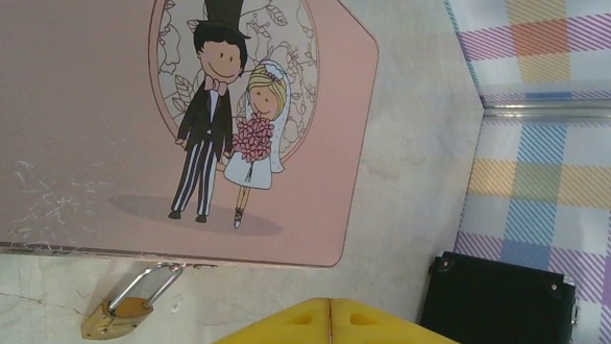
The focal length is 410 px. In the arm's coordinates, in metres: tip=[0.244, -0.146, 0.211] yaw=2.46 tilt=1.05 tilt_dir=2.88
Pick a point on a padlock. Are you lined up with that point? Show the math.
Padlock: pixel (125, 305)
Spot straight below the gripper: (84, 248)
Gap right in the picture ≈ 0.050 m
Gap up in the picture ≈ -0.056 m
Picture right, in the arm's axes = (cos(yaw), sin(yaw)) = (cos(2.46), sin(2.46)) = (-0.777, 0.630)
Picture up, in the arm's axes = (-sin(yaw), cos(yaw)) = (-0.630, -0.777)
Move = gap right × picture right + gap up × picture up = 0.050 × (-0.777, 0.630) + (-0.056) × (-0.630, -0.777) = (-0.004, 0.075) m
New position = tip + move = (0.244, -0.146) + (-0.004, 0.075) = (0.240, -0.071) m
Distance to move = √((-0.004)² + 0.075²) = 0.075 m
Lined up (within 0.02 m)? 0.075 ≥ 0.02, so no
